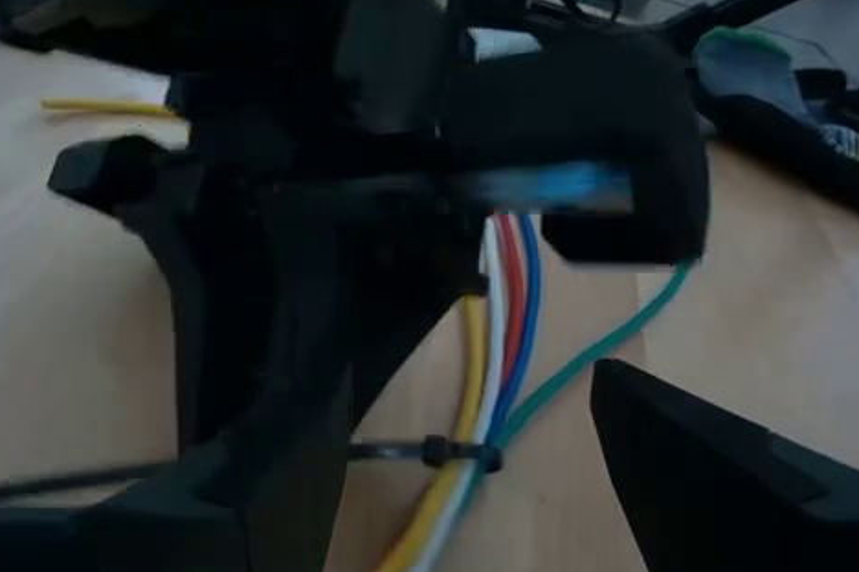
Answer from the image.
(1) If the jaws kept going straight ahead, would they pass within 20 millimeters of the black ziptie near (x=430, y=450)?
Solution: Nope.
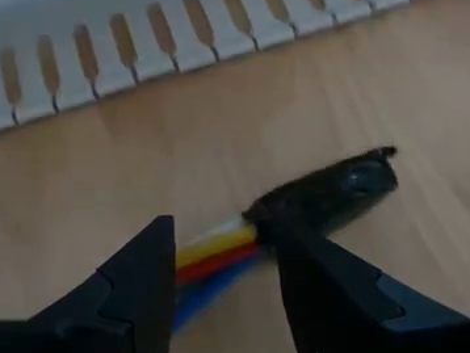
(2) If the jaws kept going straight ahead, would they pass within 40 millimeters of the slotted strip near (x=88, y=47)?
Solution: Nope.
